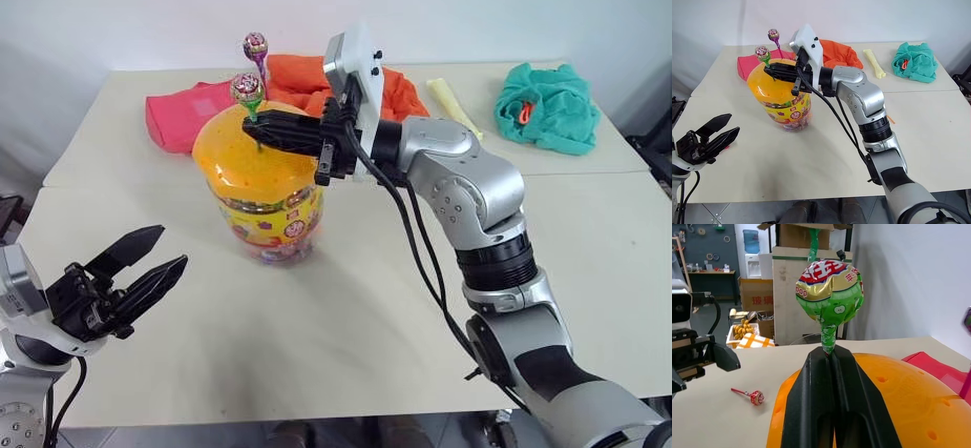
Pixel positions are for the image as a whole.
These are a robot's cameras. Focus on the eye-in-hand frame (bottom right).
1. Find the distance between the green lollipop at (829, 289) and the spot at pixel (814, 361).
~3.2 cm.
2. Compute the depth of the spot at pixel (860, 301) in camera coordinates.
~8.7 cm.
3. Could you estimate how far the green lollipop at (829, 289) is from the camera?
~8.2 cm.
